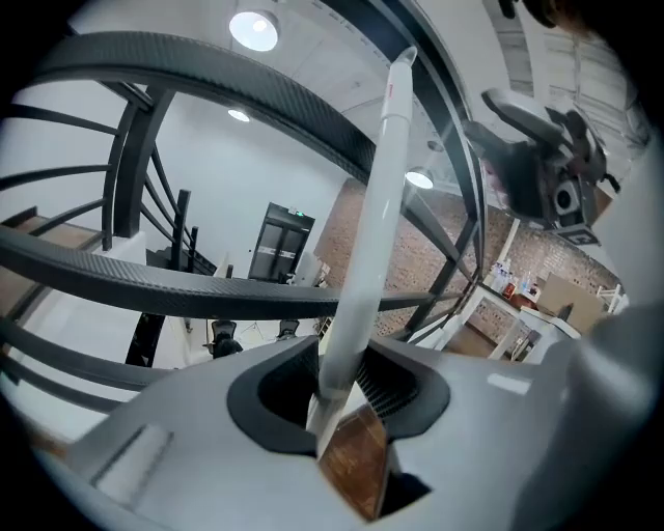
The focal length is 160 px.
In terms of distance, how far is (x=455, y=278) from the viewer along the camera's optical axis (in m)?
2.701

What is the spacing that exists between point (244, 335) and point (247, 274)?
8.429 ft

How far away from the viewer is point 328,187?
19.011ft

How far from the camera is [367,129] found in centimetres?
314.5

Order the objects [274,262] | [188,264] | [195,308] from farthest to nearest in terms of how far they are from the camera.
1. [274,262]
2. [188,264]
3. [195,308]

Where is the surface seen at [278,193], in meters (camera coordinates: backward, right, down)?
(-4.885, -1.846, -2.304)

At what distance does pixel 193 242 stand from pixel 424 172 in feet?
16.909

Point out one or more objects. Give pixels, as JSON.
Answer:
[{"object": "handle", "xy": [374, 207]}]

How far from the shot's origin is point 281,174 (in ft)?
15.104

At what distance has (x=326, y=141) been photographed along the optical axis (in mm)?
111

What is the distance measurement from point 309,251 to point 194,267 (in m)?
4.416

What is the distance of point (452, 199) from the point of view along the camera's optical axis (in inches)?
117.05

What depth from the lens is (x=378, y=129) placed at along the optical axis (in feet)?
9.735

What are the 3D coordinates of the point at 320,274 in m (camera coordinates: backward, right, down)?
(-6.362, -0.540, 0.529)

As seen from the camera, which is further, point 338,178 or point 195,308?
point 338,178

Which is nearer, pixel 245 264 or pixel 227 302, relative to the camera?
pixel 227 302

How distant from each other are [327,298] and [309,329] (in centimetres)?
543.8

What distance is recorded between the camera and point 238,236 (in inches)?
187.52
